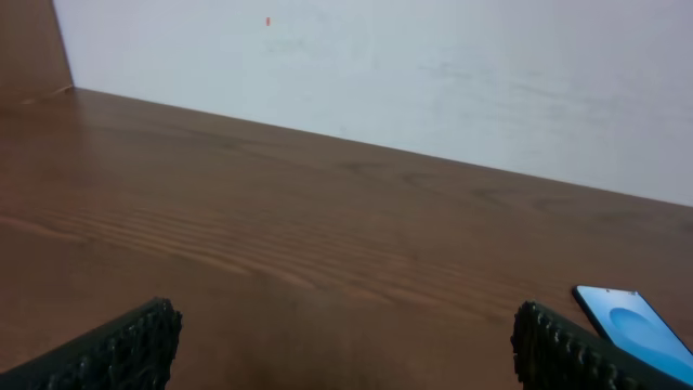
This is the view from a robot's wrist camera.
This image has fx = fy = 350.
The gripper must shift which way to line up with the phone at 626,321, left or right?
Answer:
From what I can see, right.
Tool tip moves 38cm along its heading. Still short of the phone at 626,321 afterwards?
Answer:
No.
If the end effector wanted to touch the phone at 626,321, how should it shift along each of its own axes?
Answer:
You'd move 26.6cm right, 18.3cm down and 17.7cm forward.
